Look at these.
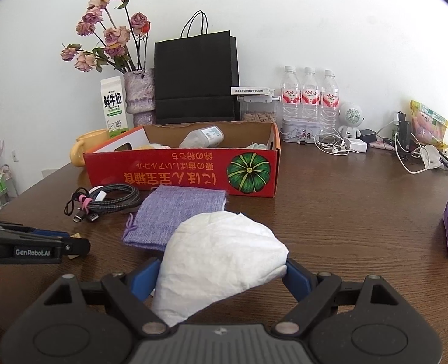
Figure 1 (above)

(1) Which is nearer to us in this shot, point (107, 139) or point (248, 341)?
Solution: Pretty sure it's point (248, 341).
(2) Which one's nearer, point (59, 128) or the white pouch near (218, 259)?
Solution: The white pouch near (218, 259) is closest.
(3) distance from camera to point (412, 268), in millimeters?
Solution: 170 millimetres, roughly.
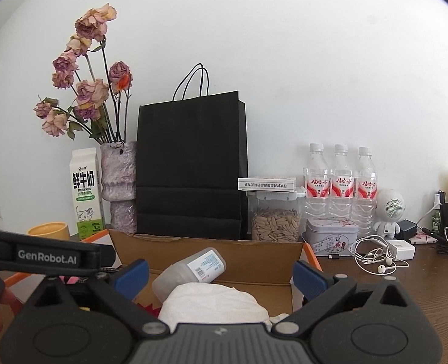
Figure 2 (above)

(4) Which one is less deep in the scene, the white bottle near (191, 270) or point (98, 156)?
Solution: The white bottle near (191, 270) is closer to the camera.
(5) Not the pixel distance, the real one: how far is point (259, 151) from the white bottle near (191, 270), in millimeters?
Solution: Around 376 millimetres, point to point.
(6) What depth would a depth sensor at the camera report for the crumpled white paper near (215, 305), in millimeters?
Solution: Roughly 180 millimetres from the viewpoint.
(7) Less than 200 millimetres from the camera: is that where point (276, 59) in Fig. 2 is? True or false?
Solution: false
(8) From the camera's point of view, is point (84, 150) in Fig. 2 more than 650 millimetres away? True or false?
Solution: false
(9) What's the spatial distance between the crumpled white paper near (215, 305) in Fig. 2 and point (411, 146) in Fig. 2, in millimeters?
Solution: It's about 619 millimetres.
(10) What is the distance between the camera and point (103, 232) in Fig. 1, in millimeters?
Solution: 253 millimetres, roughly.
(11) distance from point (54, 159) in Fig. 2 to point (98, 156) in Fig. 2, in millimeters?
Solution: It comes to 404 millimetres.
